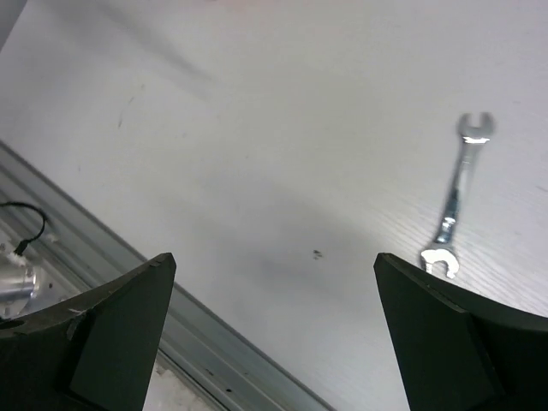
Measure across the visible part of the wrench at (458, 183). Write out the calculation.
Real size ≈ 13.1 cm
Edge pixels: (439, 262), (473, 127)
Size in the image = √((473 − 439)² + (262 − 127)²) = 139 px
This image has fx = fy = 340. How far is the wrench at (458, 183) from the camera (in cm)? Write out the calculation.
Depth = focal length × real size ÷ size in the image = 340 × 13.1 ÷ 139 = 32.0 cm
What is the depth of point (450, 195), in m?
0.311
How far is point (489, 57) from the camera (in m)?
0.319
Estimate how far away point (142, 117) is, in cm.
41.7
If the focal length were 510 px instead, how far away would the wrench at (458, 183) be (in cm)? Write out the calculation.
Depth = focal length × real size ÷ size in the image = 510 × 13.1 ÷ 139 = 48.1 cm
